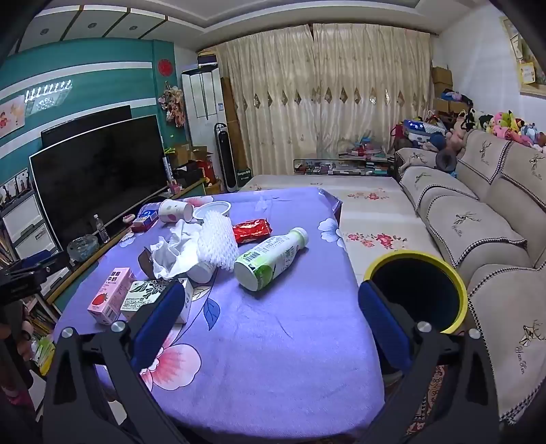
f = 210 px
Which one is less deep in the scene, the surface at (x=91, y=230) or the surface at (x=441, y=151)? The surface at (x=91, y=230)
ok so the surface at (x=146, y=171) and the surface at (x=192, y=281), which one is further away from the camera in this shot The surface at (x=146, y=171)
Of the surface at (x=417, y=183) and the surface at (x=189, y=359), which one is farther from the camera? The surface at (x=417, y=183)
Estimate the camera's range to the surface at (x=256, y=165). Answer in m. About 3.14 m
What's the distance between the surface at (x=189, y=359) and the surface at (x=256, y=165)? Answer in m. About 3.11 m
